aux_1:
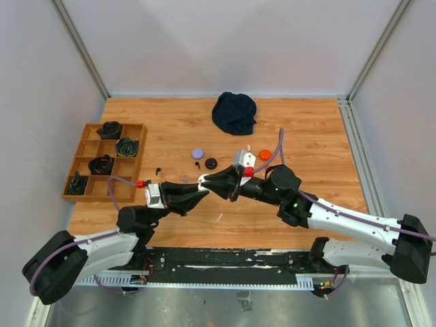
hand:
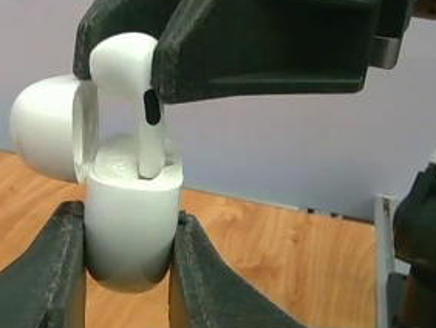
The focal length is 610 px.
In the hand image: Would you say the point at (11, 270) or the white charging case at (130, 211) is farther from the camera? the white charging case at (130, 211)
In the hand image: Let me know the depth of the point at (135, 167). 12.3 cm
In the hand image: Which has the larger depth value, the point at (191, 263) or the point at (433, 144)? the point at (433, 144)
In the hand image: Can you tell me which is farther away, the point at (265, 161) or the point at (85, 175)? the point at (265, 161)
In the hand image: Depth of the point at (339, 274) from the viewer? 63.8 cm
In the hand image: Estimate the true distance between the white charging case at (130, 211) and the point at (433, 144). 74.3 cm
